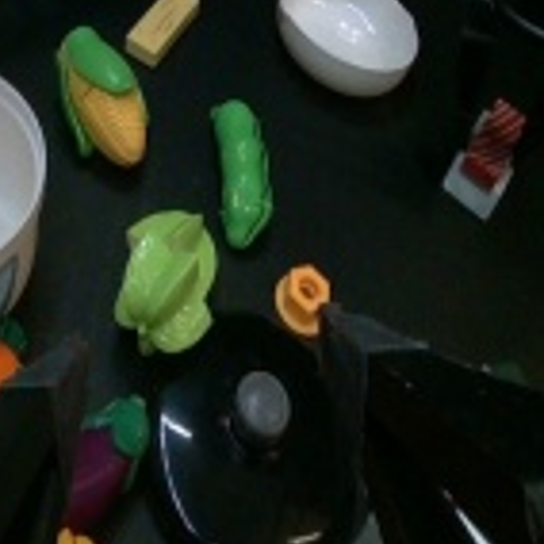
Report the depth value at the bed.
I can't answer that: there isn't a bed in the photo.

Point to the small white bowl, then give the depth in cm.
(350, 24), 50.8 cm

Give the depth of pixel (385, 396) relative to the camera.
Its depth is about 9.8 cm.

depth from camera for the black pot lid @ (258, 465)
I'd say 27.8 cm.

Is pixel (185, 1) nearer to the camera than pixel (339, 519), or the other way round?
Pixel (339, 519) sits closer.

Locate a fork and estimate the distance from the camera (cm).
There isn't a fork in this view.

